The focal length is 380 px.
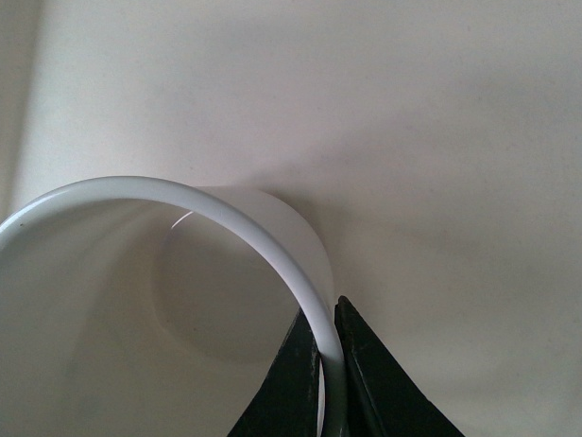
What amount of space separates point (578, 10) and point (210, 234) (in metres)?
0.17

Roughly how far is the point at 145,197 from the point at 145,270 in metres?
0.10

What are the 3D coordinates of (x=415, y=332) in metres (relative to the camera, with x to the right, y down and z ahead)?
(0.054, 0.049, 0.160)

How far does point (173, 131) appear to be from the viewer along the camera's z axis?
0.559ft

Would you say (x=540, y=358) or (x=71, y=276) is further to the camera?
(x=540, y=358)

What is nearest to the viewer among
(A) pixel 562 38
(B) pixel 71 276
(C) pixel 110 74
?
(B) pixel 71 276

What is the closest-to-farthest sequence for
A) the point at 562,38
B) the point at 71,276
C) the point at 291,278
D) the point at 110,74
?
the point at 291,278 → the point at 71,276 → the point at 562,38 → the point at 110,74

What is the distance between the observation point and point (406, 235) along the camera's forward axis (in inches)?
6.21

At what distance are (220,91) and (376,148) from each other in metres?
0.07

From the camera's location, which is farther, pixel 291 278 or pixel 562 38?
pixel 562 38

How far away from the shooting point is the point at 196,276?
0.17m

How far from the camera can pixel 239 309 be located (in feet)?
0.55

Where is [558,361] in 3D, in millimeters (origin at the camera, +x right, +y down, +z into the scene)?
(111, 59, 151)

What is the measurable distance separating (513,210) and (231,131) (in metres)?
0.12

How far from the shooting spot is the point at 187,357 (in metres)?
0.16

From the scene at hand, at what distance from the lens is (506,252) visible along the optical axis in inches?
5.98

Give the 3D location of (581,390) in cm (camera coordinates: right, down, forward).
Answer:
(11.9, 7.0, 15.0)

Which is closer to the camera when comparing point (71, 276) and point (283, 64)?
point (71, 276)

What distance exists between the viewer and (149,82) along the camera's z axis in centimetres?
17.1

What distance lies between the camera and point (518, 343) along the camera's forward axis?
6.05 inches

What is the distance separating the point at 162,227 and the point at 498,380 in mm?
158

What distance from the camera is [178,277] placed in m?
0.17

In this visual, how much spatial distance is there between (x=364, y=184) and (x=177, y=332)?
105 millimetres
